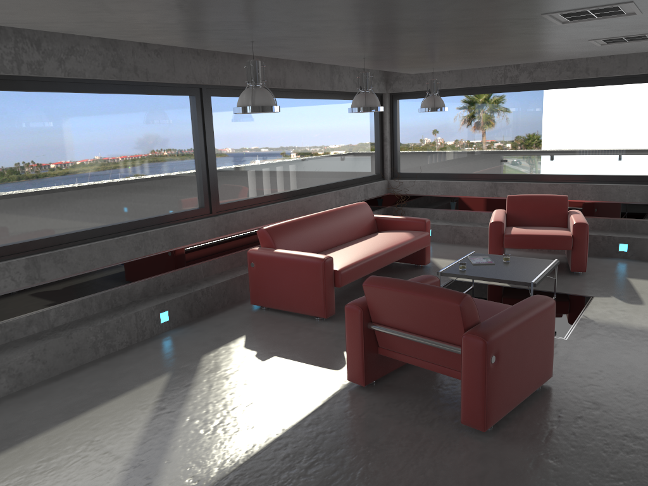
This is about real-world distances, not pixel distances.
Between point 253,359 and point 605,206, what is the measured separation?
231 inches

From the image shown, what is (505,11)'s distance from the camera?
3.71m

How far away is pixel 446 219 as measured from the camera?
948 centimetres

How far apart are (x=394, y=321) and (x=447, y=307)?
53 centimetres

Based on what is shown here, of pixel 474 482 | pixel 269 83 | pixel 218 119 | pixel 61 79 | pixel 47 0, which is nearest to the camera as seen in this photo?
pixel 47 0

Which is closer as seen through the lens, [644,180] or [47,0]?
[47,0]

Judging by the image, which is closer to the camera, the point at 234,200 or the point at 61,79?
the point at 61,79

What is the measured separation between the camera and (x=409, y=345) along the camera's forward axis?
3979mm

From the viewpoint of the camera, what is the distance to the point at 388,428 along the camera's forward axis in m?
3.67

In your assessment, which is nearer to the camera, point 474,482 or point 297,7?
point 474,482

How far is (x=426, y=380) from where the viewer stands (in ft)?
14.2

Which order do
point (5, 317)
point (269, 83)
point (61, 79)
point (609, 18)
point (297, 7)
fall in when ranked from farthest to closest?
point (269, 83) > point (61, 79) > point (5, 317) > point (609, 18) > point (297, 7)

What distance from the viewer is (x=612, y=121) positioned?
26.2ft

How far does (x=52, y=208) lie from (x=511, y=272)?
14.5ft

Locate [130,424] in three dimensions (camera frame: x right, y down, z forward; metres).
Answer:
(-1.33, 1.25, 3.86)

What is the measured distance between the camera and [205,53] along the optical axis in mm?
6196

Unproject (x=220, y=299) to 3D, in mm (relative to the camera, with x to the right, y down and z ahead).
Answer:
(-1152, 623, 6247)

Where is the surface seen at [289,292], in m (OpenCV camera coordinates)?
(-0.36, 0.52, 5.87)

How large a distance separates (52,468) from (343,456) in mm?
1754

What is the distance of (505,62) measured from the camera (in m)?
7.14

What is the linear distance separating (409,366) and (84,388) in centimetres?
260

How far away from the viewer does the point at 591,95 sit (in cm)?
807

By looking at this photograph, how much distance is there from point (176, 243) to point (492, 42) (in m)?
3.76
